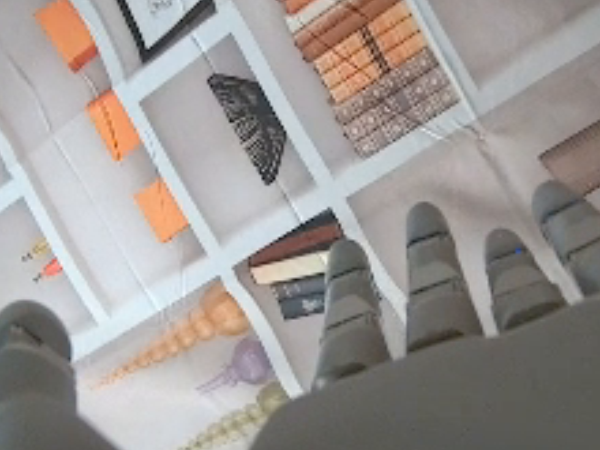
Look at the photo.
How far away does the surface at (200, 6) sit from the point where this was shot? 23.0 inches
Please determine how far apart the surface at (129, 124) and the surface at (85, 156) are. 2.5 inches
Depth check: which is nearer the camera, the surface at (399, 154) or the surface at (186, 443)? The surface at (399, 154)
